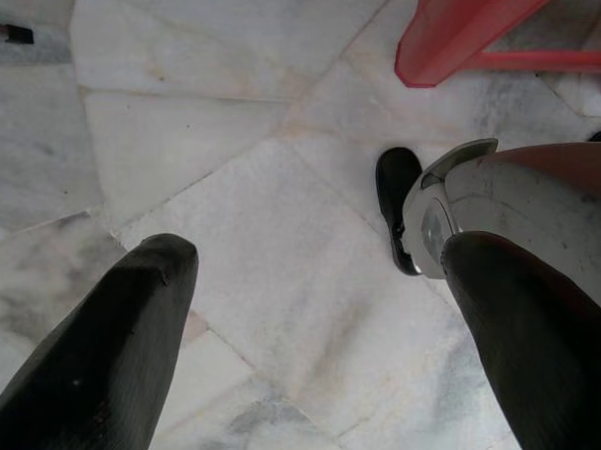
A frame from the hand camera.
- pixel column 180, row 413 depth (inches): 28.1
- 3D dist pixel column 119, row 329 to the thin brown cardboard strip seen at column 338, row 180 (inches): Not in view
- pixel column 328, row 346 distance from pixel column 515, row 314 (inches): 24.4
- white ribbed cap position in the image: Not visible
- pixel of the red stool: column 476, row 33
